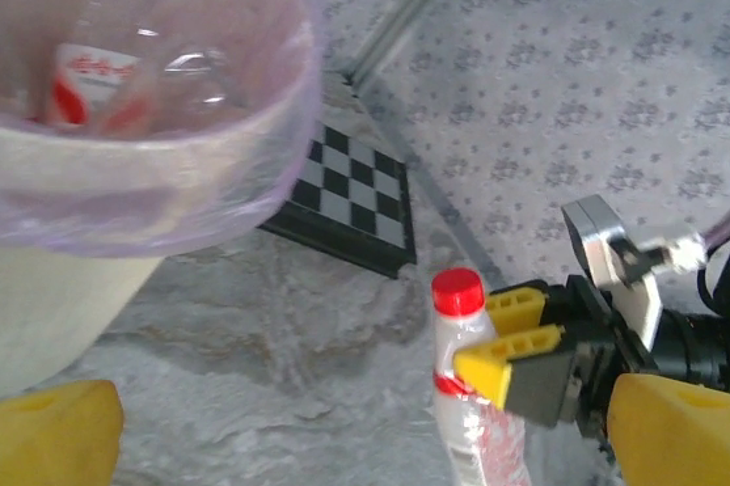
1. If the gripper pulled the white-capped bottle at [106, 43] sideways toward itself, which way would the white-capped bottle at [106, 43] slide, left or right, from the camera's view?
Right.
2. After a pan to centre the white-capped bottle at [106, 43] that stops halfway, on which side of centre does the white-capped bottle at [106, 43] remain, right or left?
Left.
